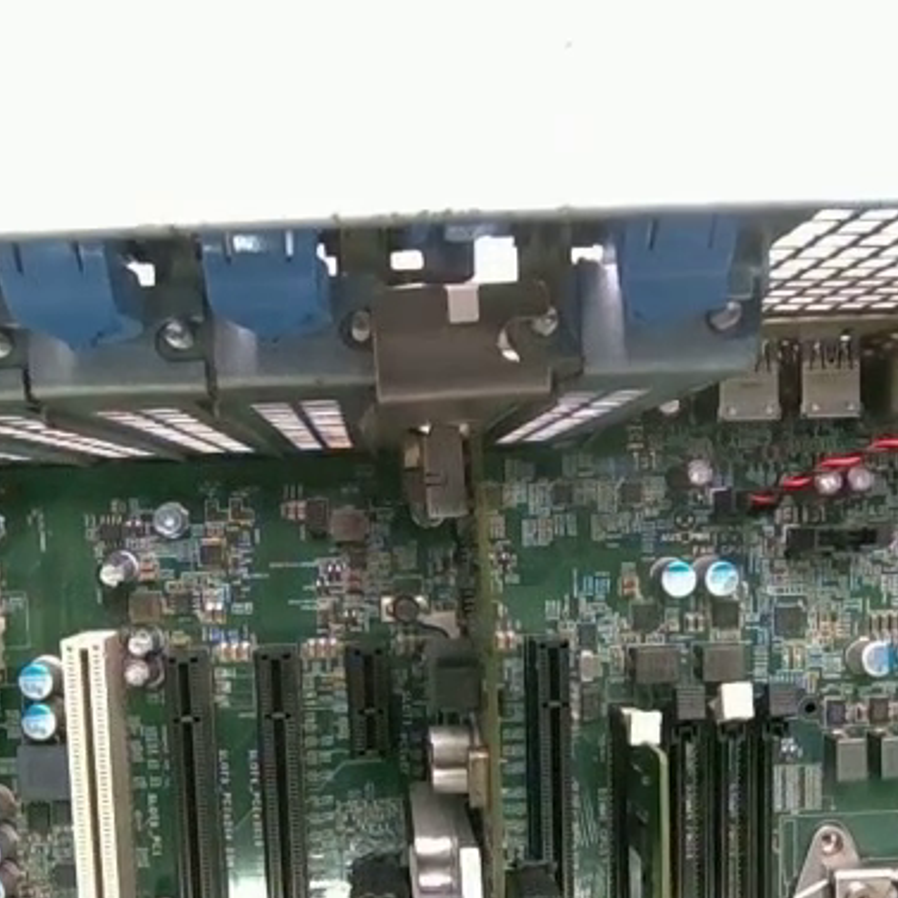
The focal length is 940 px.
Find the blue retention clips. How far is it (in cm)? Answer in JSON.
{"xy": [70, 287], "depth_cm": 9.1}
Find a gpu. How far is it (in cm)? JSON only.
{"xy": [446, 896], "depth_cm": 14.6}
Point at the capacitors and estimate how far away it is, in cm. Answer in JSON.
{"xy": [1, 846], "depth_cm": 21.1}
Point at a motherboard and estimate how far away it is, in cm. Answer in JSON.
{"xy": [287, 596], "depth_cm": 21.5}
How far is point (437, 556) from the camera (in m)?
0.22
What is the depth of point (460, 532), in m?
0.21
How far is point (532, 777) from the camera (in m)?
0.22
